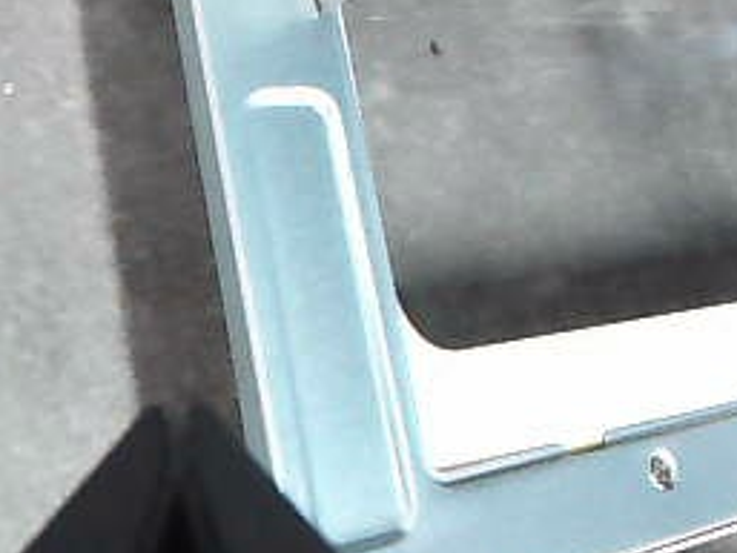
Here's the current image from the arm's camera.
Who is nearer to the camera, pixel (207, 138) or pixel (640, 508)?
Closer: pixel (207, 138)
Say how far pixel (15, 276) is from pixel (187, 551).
Close to 12.4 centimeters.
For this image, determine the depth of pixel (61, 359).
22.4 centimeters.
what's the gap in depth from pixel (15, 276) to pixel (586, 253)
By about 9.5 centimeters.
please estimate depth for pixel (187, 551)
10.7 centimeters or so.
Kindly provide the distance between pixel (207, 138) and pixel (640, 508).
10.5 centimeters or so.
